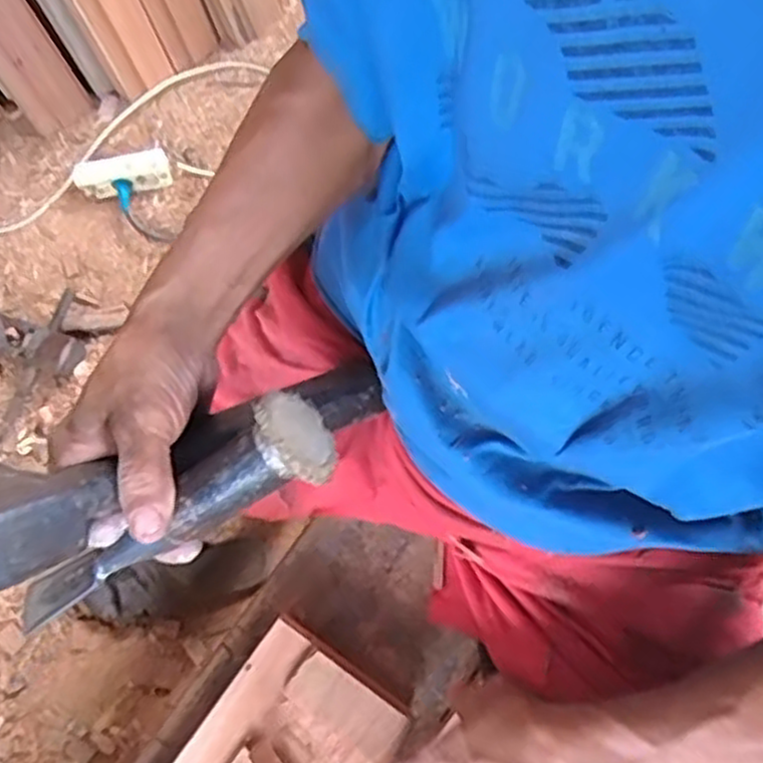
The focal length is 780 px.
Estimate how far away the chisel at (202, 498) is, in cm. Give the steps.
Endpoints: (25, 596), (333, 435)
Actual span ≈ 18.7 cm
Span in pixels = √((333 - 25)² + (596 - 435)²) = 348 px
Distance = focal length · actual span / span in pixels = 780 · 18.7 / 348 = 41.9 cm
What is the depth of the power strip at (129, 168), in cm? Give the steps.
Endpoints: (74, 184), (171, 165)
Actual span ≈ 17.4 cm
Span in pixels = √((171 - 74)² + (184 - 165)²) = 99 px
Distance = focal length · actual span / span in pixels = 780 · 17.4 / 99 = 137.1 cm
